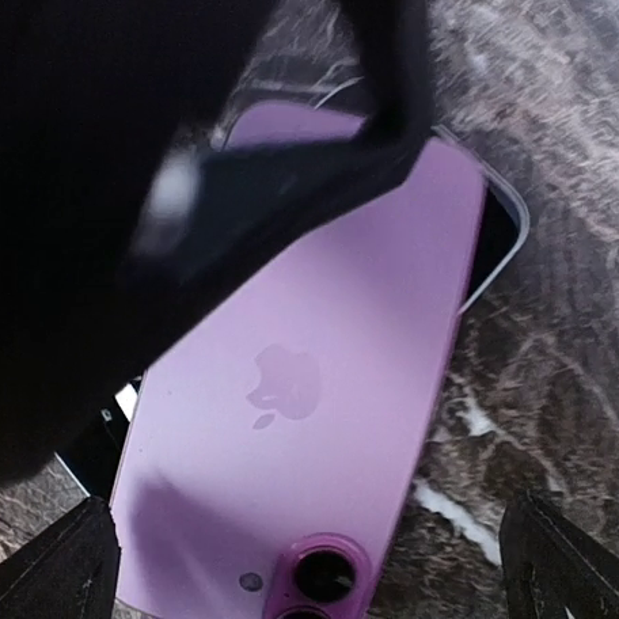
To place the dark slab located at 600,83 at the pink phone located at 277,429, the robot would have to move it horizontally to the left in the image.
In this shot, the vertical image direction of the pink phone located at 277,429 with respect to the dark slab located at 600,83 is down.
